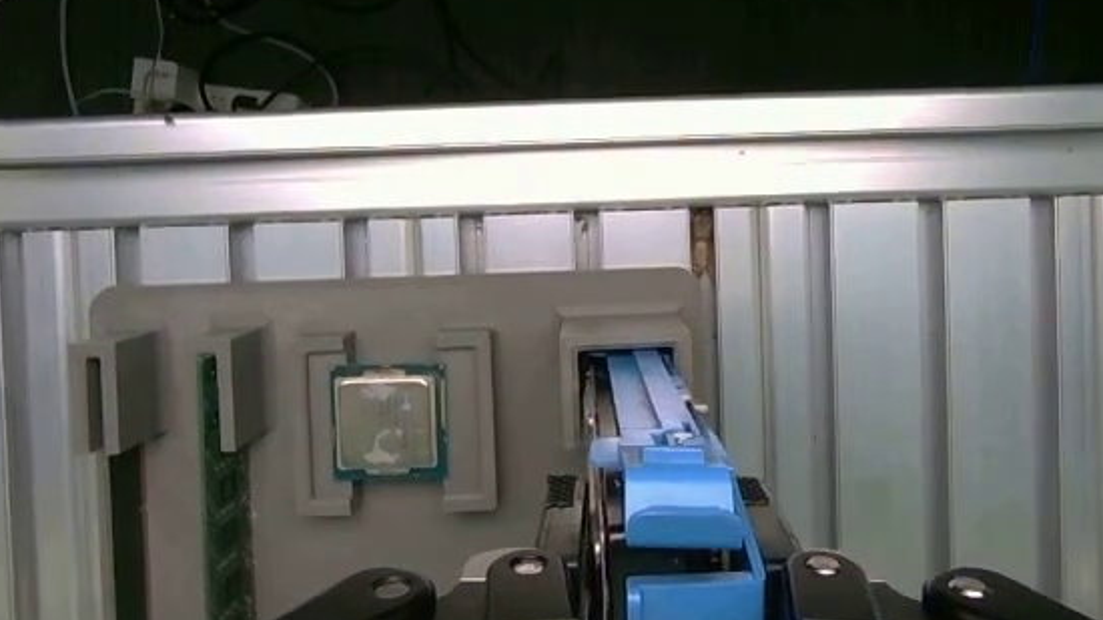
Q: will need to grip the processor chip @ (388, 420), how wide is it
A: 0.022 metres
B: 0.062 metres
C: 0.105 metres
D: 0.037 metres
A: D
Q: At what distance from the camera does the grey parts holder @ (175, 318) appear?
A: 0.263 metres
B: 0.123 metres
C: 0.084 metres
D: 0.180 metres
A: A
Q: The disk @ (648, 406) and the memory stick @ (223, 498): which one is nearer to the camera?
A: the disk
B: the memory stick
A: A
